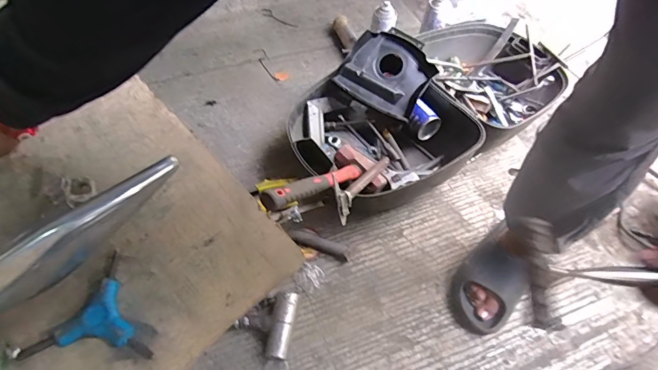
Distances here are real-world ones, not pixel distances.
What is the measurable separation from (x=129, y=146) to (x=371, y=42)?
663 millimetres

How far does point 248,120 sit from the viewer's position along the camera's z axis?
1.029 m

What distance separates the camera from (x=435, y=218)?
913 millimetres

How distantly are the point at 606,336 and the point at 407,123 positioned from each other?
1.944 feet

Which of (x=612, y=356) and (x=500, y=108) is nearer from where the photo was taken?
(x=612, y=356)

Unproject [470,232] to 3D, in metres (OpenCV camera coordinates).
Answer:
(0.320, 0.107, 0.902)

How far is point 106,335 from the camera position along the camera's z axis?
0.303 m

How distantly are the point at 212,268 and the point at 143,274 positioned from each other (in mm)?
60

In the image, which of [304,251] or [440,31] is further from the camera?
[440,31]

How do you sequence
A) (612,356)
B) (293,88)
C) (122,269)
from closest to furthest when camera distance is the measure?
1. (122,269)
2. (612,356)
3. (293,88)

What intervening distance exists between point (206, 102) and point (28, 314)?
2.671 feet

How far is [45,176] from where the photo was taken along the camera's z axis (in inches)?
15.40

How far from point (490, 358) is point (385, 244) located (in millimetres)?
291

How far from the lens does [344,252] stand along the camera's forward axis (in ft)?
2.702

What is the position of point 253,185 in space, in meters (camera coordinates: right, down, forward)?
(-0.177, 0.002, 0.912)

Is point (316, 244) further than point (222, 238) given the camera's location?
Yes

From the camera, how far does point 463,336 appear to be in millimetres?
771

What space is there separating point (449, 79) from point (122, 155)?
3.003 feet

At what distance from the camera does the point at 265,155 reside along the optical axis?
0.989m

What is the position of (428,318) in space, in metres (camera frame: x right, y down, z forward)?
(0.196, 0.265, 0.786)

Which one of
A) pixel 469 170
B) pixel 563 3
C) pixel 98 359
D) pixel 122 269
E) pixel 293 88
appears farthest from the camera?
pixel 563 3

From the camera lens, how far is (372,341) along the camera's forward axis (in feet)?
2.473

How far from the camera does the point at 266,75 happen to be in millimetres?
1163
